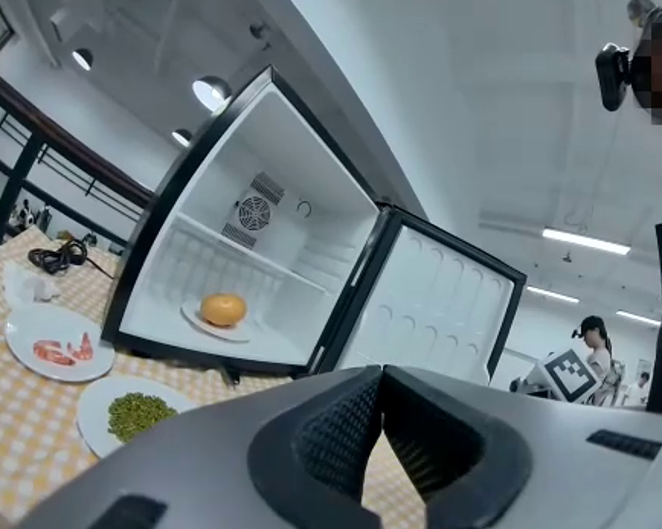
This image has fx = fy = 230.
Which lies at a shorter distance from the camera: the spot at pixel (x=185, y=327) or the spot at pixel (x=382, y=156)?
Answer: the spot at pixel (x=185, y=327)
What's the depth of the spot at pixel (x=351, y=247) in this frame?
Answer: 57.7 cm
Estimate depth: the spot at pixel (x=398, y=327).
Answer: 51.2 cm
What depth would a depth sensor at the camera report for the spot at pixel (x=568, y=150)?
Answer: 175.8 cm
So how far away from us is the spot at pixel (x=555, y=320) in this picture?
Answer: 392.4 cm
